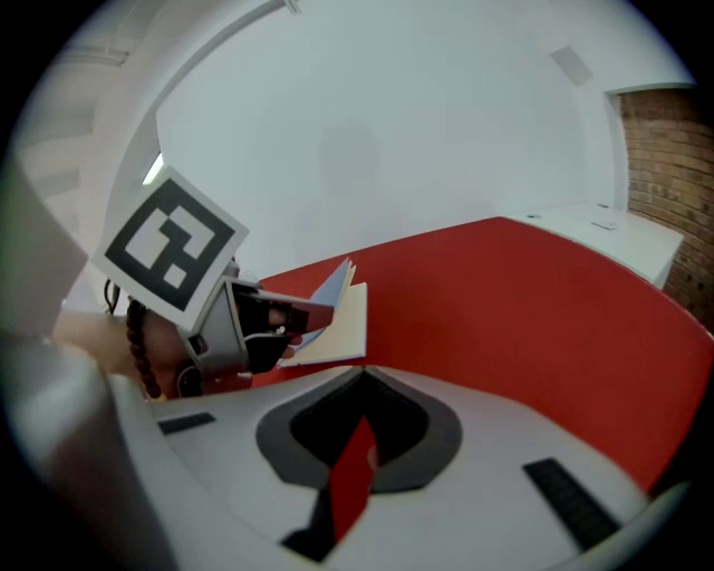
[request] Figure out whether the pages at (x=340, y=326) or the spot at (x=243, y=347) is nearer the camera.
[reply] The spot at (x=243, y=347), it seems.
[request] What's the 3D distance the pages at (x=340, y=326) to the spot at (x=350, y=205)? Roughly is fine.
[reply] My estimate is 0.51 m.
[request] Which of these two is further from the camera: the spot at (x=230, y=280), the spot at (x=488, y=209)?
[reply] It would be the spot at (x=488, y=209).
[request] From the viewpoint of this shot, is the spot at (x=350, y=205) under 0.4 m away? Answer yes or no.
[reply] No
